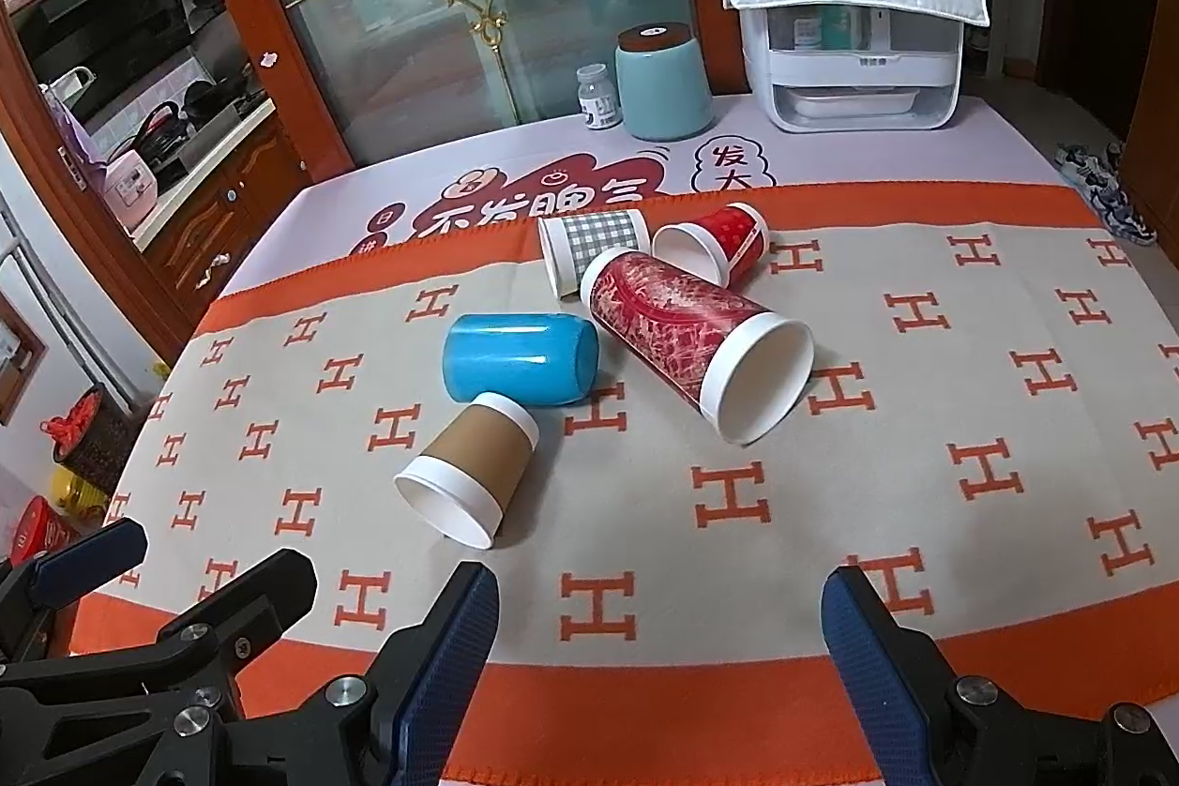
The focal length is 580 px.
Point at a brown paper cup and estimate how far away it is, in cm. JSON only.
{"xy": [464, 476], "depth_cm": 35.1}
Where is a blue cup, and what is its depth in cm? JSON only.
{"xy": [527, 358], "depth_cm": 41.3}
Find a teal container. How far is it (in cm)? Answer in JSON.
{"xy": [657, 62], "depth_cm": 59.6}
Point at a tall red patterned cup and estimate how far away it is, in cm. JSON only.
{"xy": [740, 362], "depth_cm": 34.1}
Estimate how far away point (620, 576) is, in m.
0.36
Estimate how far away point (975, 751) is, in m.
0.07
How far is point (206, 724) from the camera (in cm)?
6.4
